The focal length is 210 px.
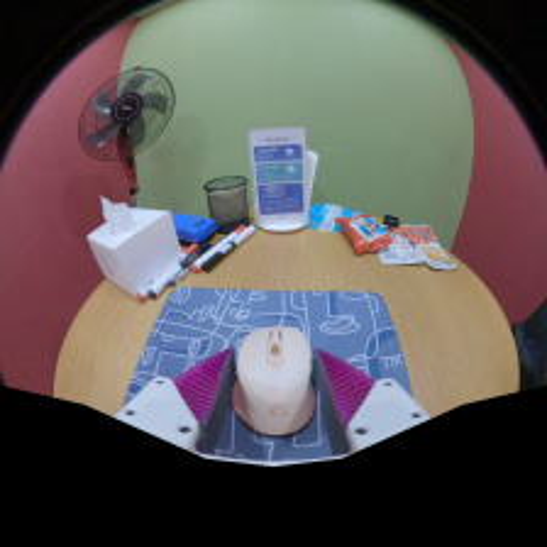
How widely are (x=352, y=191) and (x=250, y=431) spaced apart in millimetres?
1239

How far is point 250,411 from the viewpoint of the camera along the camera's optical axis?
0.144m

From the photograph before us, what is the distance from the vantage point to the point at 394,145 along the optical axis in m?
0.893

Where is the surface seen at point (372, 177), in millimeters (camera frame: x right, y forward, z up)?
(563, 1042, 548)

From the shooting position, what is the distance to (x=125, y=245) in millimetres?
240

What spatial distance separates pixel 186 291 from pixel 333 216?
1.192 feet

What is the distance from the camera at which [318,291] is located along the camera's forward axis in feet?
0.933

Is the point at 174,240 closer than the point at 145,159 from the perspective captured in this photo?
Yes

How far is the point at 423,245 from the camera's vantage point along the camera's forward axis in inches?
14.78

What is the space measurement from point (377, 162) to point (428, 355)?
113.7 centimetres

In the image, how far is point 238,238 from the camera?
38.0 cm

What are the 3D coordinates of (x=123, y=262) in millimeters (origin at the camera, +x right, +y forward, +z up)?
(-208, 242, 14)

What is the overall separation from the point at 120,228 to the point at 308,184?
64.3cm

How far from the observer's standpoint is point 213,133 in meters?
0.946

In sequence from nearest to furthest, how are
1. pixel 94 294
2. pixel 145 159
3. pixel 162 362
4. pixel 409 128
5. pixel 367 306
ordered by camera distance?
1. pixel 162 362
2. pixel 367 306
3. pixel 94 294
4. pixel 409 128
5. pixel 145 159

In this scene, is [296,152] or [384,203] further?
[384,203]

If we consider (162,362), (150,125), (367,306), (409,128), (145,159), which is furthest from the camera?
(145,159)

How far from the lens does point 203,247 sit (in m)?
0.357

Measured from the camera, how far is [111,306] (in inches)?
10.54

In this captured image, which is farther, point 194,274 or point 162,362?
point 194,274

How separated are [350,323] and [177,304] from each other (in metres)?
0.227

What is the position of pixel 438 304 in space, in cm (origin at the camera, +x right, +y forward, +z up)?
(25.6, 25.6, -4.9)

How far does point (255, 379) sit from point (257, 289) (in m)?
0.163
